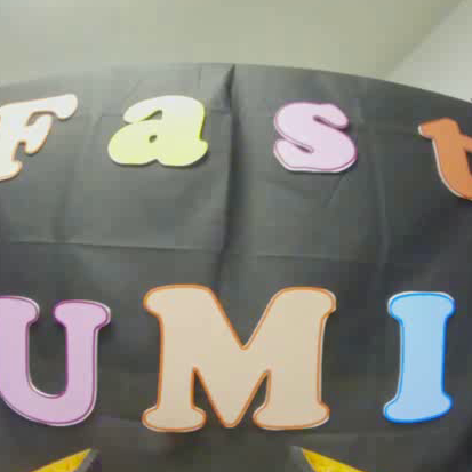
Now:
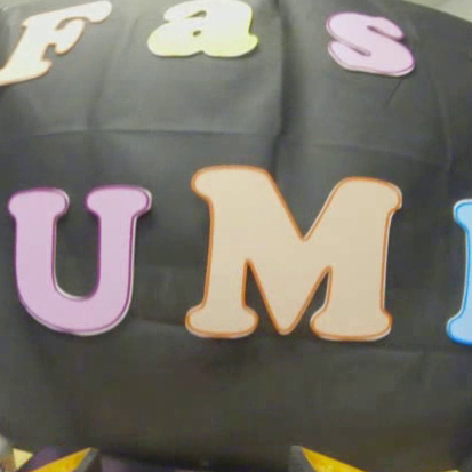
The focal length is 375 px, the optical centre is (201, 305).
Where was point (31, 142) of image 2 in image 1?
[4, 249]
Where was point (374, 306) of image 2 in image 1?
[311, 400]
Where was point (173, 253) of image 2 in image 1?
[130, 360]
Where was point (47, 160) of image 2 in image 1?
[19, 269]
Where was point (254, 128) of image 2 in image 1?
[201, 244]
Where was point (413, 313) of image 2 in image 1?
[350, 401]
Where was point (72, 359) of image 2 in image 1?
[47, 444]
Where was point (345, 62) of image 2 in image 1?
[289, 163]
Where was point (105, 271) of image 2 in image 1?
[72, 374]
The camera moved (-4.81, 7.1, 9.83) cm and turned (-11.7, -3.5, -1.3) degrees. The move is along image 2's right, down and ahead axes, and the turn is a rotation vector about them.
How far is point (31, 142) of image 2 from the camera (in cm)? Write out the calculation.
Match in image 1: (4, 249)
Lens distortion: too large to triangulate
Depth ≈ 66.3 cm
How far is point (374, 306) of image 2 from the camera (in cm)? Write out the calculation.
Match in image 1: (311, 400)
Lens distortion: too large to triangulate
Depth ≈ 61.6 cm
